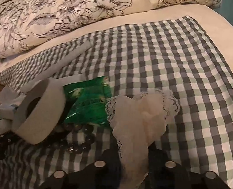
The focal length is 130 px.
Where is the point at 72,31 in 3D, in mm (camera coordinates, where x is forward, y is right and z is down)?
(389, -147, -207)

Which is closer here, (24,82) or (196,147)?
(196,147)

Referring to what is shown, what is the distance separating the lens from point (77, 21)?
0.362 metres

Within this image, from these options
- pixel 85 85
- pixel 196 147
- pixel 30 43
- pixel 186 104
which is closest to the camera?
pixel 196 147

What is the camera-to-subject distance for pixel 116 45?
241mm

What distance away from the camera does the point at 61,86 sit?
168 millimetres

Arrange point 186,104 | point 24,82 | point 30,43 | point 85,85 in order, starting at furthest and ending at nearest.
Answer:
1. point 30,43
2. point 24,82
3. point 85,85
4. point 186,104

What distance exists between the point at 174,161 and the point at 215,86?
0.347ft

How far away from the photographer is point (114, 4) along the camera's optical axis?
334 millimetres

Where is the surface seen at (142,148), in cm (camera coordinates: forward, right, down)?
(8.8, 1.8, 3.8)

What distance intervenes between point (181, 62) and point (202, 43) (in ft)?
0.203

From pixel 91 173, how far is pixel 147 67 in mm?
160

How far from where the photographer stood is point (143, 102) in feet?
0.338

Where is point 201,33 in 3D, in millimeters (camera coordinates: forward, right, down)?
(194, 153, -119)

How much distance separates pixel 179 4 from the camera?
0.351m

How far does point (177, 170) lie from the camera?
0.065 m

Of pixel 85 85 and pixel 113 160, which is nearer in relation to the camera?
pixel 113 160

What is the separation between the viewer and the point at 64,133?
6.52 inches

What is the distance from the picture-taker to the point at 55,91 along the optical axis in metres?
0.143

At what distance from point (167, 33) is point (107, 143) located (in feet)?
0.735

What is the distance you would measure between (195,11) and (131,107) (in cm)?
39.6

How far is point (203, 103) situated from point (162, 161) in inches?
3.76
